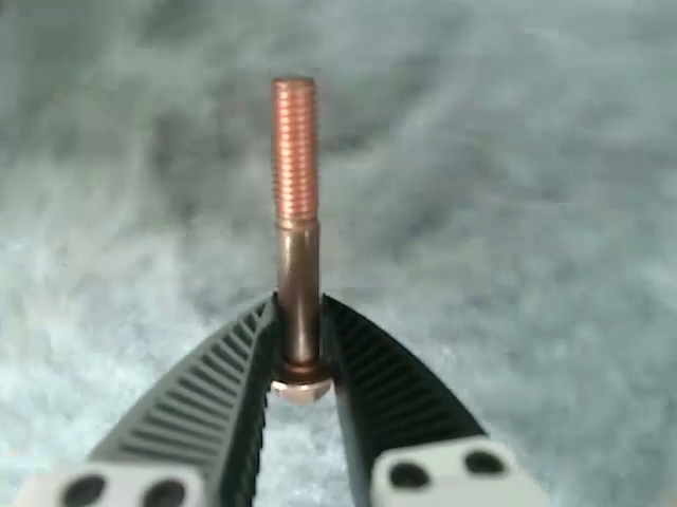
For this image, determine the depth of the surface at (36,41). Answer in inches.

4.6 in

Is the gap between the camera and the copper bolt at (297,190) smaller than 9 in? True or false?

True

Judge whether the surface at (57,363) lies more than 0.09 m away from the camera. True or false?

True

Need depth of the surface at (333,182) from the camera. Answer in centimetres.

13.0 cm

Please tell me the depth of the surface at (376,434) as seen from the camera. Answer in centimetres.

8.5 cm

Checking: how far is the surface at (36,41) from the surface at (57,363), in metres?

0.103 m

